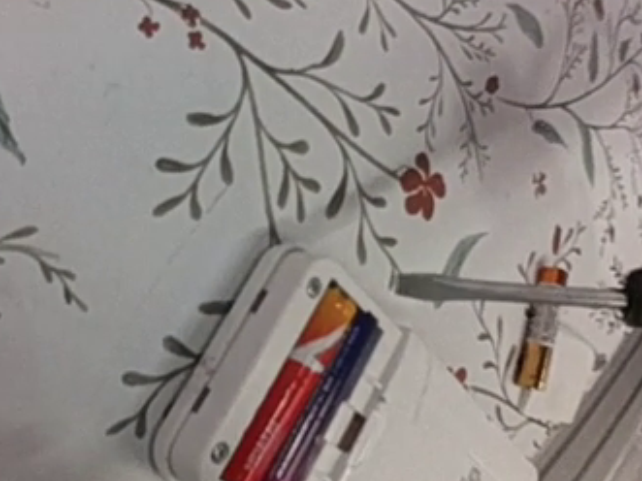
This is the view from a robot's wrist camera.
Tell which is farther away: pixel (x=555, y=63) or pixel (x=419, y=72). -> pixel (x=555, y=63)
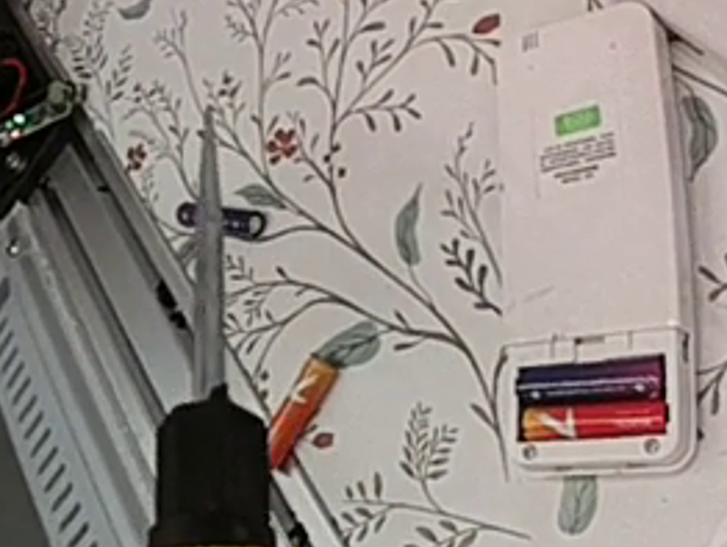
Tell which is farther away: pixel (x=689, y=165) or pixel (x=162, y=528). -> pixel (x=689, y=165)
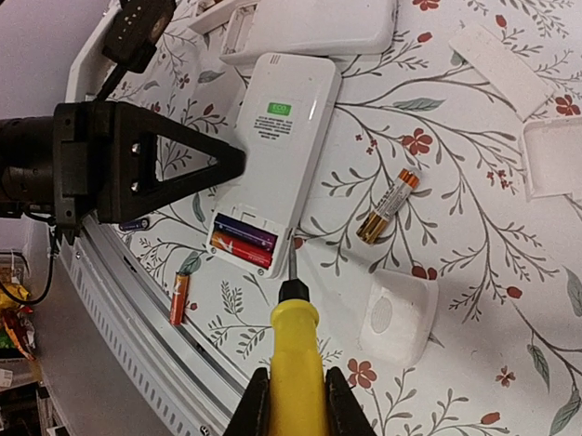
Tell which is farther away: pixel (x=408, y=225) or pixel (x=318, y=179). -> pixel (x=318, y=179)
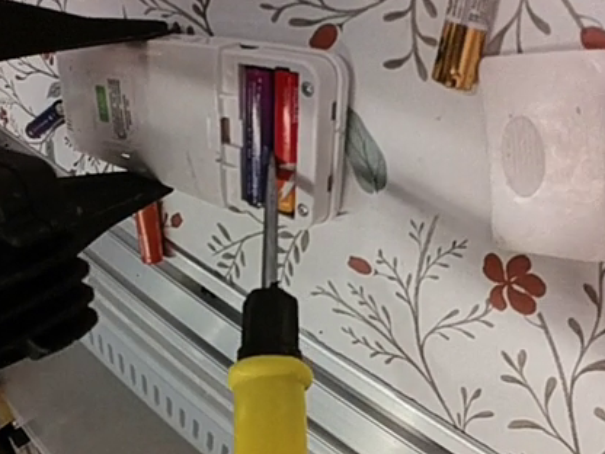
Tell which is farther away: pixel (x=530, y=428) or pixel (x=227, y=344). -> pixel (x=227, y=344)
